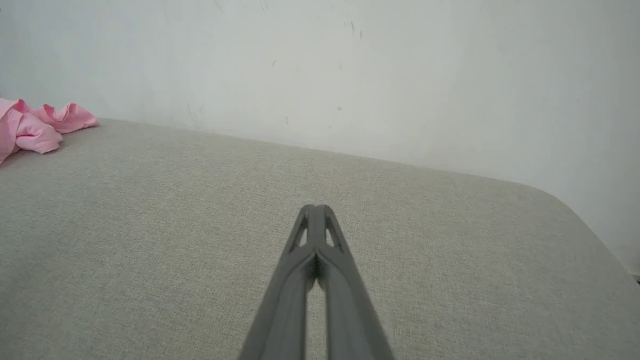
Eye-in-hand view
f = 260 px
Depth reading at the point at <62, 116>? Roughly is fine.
0.47 meters
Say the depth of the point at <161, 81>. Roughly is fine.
0.65 meters
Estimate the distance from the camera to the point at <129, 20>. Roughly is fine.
0.58 meters
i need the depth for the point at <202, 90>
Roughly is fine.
0.64 meters
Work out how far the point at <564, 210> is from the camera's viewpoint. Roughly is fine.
0.43 meters
